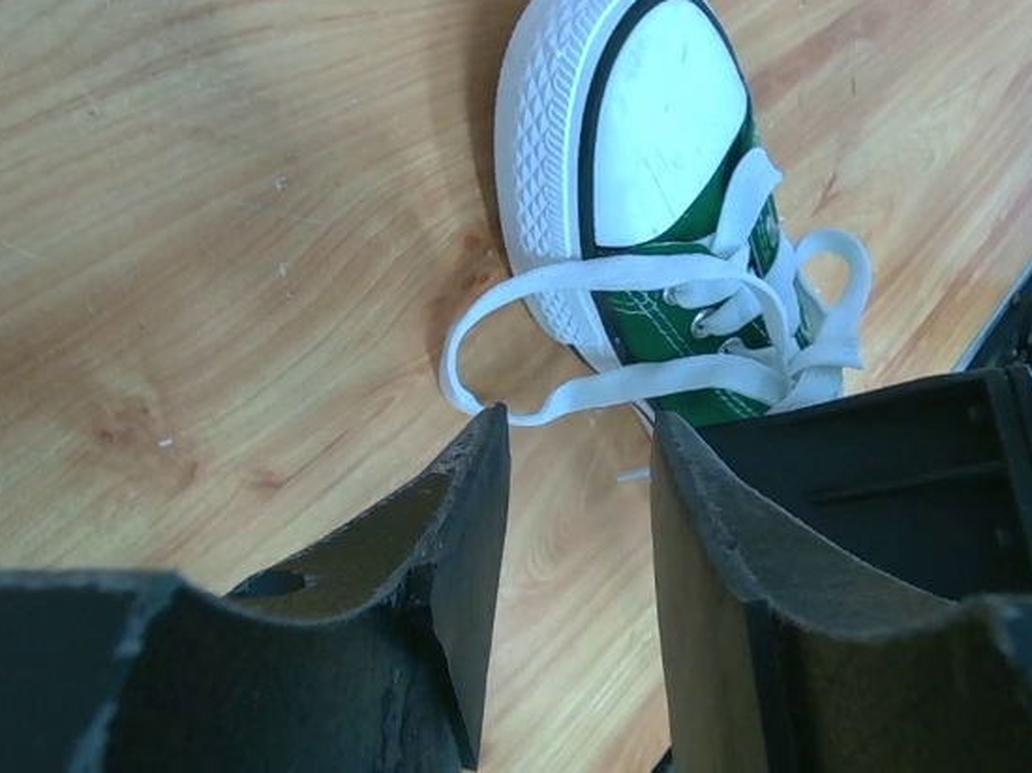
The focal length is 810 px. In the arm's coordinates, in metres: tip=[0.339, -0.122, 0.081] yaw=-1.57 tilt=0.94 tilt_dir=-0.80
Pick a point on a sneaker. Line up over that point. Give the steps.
Sneaker: pixel (657, 280)
Spot straight below the gripper: (366, 336)
Error right in the image ≈ 0.060 m
Error up in the image ≈ 0.013 m
Image right, in the arm's axes = (cos(yaw), sin(yaw)) = (cos(-1.57), sin(-1.57)) = (0.001, -1.000)
Image up, in the arm's axes = (-sin(yaw), cos(yaw)) = (1.000, 0.001)
Move = error right × image right + error up × image up = 0.060 × (0.001, -1.000) + 0.013 × (1.000, 0.001) = (0.013, -0.060) m
Goal = tip + move = (0.339, -0.122) + (0.013, -0.060) = (0.352, -0.182) m
Distance to move = √(0.013² + (-0.060)²) = 0.061 m
Already lined up (within 0.02 m)? 0.061 ≥ 0.02, so no
